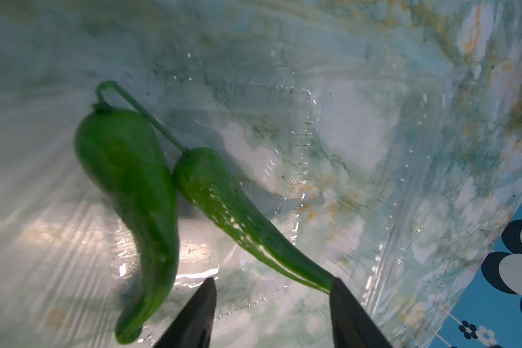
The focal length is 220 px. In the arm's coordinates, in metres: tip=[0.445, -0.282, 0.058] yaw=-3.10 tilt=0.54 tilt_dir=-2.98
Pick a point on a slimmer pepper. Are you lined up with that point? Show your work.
Slimmer pepper: pixel (233, 219)
Spot straight below the gripper: (232, 235)
Offset right in the image ~ -0.007 m
Offset up in the image ~ 0.026 m
Image right, in the arm's axes = (cos(yaw), sin(yaw)) = (cos(-3.10), sin(-3.10)) = (-0.999, -0.042)
Image up, in the arm's axes = (-sin(yaw), cos(yaw)) = (0.042, -0.999)
Move = offset right * image right + offset up * image up = -0.007 * (-0.999, -0.042) + 0.026 * (0.042, -0.999) = (0.008, -0.026) m
New position = tip + move = (0.445, -0.282) + (0.008, -0.026) = (0.453, -0.308) m
Length of the move = sqrt(0.008**2 + (-0.026)**2) = 0.027 m
Lined up (within 0.02 m)? 0.027 >= 0.02, so no
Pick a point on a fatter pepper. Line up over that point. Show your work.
Fatter pepper: pixel (128, 184)
Spot straight below the gripper: (232, 235)
Offset right in the image ~ -0.041 m
Offset up in the image ~ 0.050 m
Image right, in the arm's axes = (cos(yaw), sin(yaw)) = (cos(-3.10), sin(-3.10)) = (-0.999, -0.042)
Image up, in the arm's axes = (-sin(yaw), cos(yaw)) = (0.042, -0.999)
Move = offset right * image right + offset up * image up = -0.041 * (-0.999, -0.042) + 0.050 * (0.042, -0.999) = (0.043, -0.048) m
New position = tip + move = (0.445, -0.282) + (0.043, -0.048) = (0.488, -0.330) m
Length of the move = sqrt(0.043**2 + (-0.048)**2) = 0.064 m
Lined up already (within 0.02 m)? 0.064 >= 0.02, so no
